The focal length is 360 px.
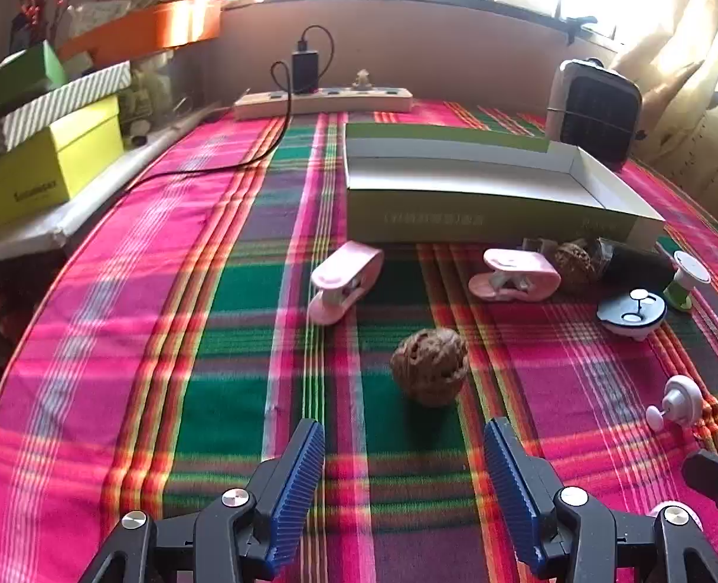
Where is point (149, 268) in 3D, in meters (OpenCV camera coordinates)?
(-0.133, -0.018, 0.204)

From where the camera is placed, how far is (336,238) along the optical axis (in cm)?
22.1

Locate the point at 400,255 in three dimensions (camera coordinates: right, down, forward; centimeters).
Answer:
(2.3, -2.1, 20.8)

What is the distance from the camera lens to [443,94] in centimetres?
61.3

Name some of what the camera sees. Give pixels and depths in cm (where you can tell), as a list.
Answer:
- small white hook [678,402]: 11.0 cm
- small heater [596,110]: 32.0 cm
- dark-and-white flat gadget [634,313]: 15.0 cm
- green-and-white spool [684,281]: 17.0 cm
- shallow green-and-white box [480,192]
- power strip [321,101]: 46.3 cm

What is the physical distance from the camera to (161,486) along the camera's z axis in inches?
4.20

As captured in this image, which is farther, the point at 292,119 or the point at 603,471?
the point at 292,119

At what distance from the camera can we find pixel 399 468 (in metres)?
0.12

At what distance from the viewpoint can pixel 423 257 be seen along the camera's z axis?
0.21m

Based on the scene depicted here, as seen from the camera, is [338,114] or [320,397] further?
[338,114]

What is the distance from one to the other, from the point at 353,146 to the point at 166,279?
0.20m

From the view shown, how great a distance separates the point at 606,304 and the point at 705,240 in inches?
11.04

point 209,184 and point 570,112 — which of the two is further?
point 570,112

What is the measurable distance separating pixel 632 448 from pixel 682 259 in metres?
0.15

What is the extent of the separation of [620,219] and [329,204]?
0.21m

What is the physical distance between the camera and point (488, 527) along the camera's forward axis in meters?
0.10

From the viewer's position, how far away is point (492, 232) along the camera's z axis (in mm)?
209

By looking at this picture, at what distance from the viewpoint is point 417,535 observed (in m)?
0.10
